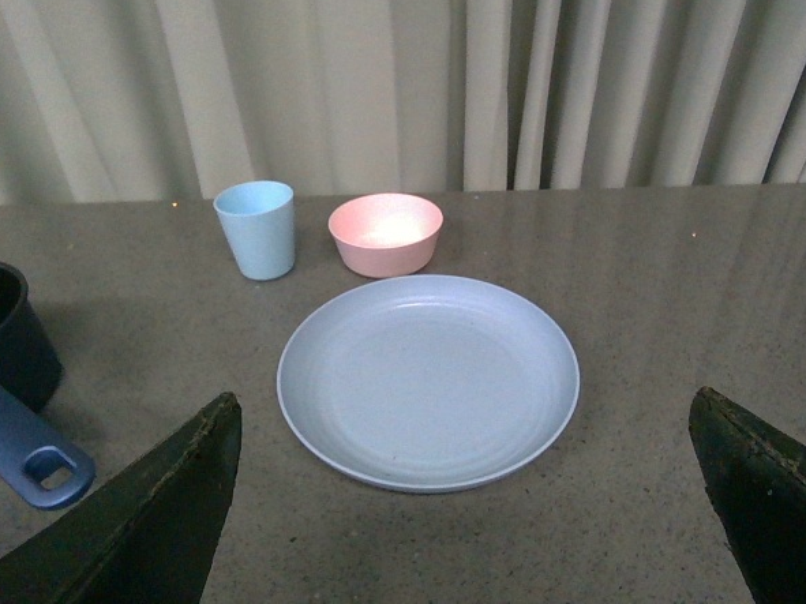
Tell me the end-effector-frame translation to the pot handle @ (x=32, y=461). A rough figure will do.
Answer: left 201 mm, down 141 mm, forward 110 mm
